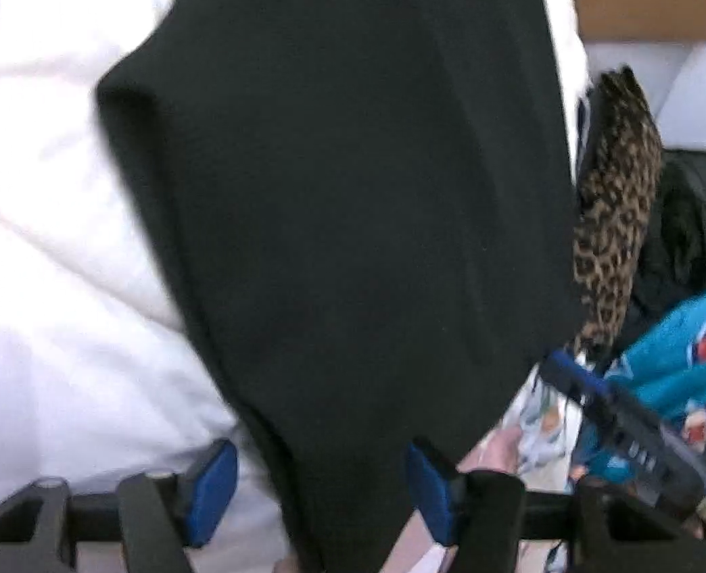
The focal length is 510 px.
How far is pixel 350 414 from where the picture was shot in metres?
0.203

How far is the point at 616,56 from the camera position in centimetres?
53.0

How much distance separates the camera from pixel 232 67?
0.149 m

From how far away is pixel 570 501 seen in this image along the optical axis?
8.8cm

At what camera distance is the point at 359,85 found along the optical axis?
0.629ft

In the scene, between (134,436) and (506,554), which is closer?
(506,554)

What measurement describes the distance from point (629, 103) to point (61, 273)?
0.501 m

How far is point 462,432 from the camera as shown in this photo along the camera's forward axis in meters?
0.274

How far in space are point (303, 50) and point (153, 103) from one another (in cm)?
6.4

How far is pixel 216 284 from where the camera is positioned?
156mm

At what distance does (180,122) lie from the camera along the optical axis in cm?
13.8

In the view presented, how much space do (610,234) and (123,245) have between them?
15.98 inches

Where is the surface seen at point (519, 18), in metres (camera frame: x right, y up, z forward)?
(0.114, 0.183, 0.288)

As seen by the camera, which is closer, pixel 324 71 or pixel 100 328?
pixel 100 328

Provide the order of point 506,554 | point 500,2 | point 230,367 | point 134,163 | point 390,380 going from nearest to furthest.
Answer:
point 506,554
point 134,163
point 230,367
point 390,380
point 500,2

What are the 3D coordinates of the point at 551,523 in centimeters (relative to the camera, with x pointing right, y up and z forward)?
(4.2, -4.8, 8.8)

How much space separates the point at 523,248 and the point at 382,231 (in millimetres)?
140

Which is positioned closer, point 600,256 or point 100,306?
point 100,306

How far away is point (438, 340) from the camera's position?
0.814ft

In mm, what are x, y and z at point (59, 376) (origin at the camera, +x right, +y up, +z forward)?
(-87, -26, 127)

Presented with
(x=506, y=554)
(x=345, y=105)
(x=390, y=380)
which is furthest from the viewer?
(x=390, y=380)

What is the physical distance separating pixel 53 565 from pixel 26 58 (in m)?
0.130

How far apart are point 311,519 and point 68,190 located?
0.156 meters
